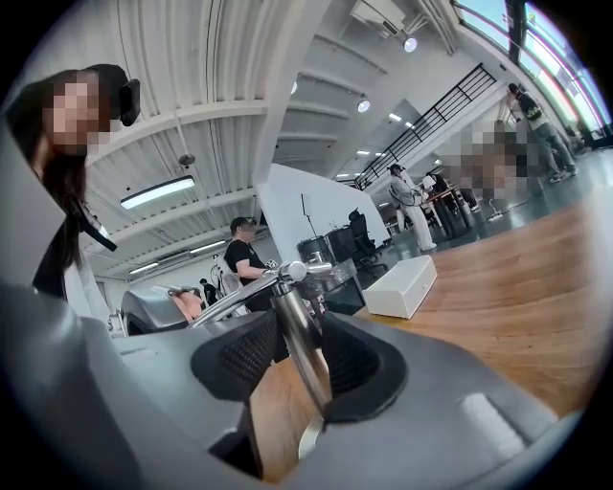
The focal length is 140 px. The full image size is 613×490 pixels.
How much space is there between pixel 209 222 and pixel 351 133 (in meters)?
7.19

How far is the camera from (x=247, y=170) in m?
2.49

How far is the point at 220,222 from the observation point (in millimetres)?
3917

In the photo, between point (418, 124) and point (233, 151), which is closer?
point (233, 151)

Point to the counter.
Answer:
(518,287)

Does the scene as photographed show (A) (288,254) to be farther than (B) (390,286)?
Yes

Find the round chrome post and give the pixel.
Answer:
[296, 324]

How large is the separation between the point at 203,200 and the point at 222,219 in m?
1.24

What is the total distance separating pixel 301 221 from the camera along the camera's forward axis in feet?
10.06

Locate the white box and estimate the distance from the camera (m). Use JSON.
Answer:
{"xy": [399, 285], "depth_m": 0.347}

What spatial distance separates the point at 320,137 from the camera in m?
5.90

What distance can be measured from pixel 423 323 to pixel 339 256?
110.16 inches

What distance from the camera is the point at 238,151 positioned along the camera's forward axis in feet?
6.45

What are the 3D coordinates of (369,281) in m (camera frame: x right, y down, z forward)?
(0.987, 0.625, 2.027)

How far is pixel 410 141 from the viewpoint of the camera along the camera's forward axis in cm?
438.2

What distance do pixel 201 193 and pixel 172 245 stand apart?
2.45m

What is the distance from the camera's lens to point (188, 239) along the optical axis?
12.151 feet

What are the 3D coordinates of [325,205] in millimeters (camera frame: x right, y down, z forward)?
(551, -913, 3650)

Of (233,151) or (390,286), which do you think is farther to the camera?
(233,151)

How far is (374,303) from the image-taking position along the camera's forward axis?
0.39 metres
